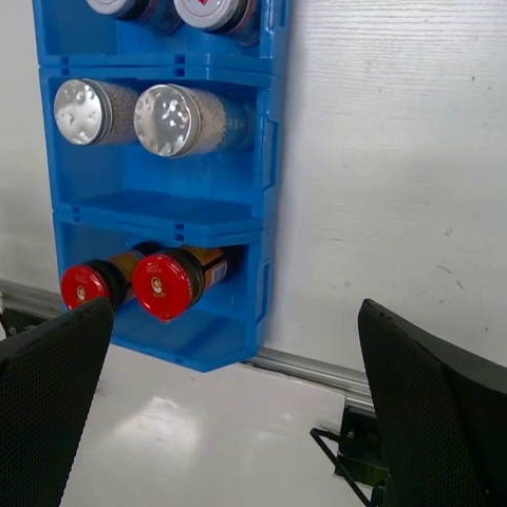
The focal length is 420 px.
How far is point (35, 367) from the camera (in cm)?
9.8
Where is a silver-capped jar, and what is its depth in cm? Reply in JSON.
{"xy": [93, 110], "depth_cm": 35.9}
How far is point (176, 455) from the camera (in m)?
0.657
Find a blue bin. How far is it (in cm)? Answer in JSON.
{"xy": [74, 36], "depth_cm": 43.8}
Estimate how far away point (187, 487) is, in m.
0.667
